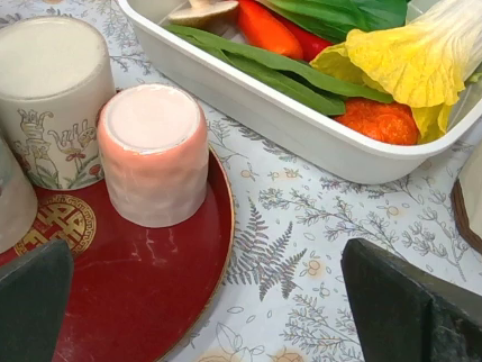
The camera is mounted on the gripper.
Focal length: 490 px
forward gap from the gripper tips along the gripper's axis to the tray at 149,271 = 12 centimetres
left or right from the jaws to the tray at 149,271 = left
